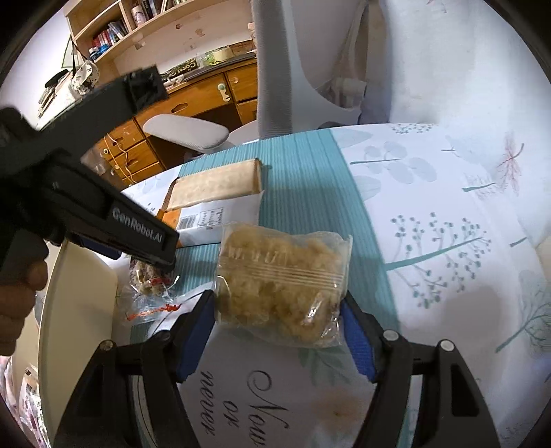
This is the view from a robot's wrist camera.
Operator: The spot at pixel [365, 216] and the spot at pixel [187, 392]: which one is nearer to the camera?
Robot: the spot at pixel [187, 392]
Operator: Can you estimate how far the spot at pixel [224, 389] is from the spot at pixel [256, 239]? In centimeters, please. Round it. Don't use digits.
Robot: eleven centimetres
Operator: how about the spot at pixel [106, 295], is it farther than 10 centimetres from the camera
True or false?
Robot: true
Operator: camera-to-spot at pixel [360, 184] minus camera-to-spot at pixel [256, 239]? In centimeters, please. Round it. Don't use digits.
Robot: seven centimetres
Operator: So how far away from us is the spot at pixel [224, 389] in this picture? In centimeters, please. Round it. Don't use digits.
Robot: eleven centimetres
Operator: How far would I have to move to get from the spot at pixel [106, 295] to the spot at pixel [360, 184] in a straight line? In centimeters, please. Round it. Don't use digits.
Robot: twenty-eight centimetres
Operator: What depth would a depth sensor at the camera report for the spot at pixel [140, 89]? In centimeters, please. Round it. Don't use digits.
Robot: eight centimetres
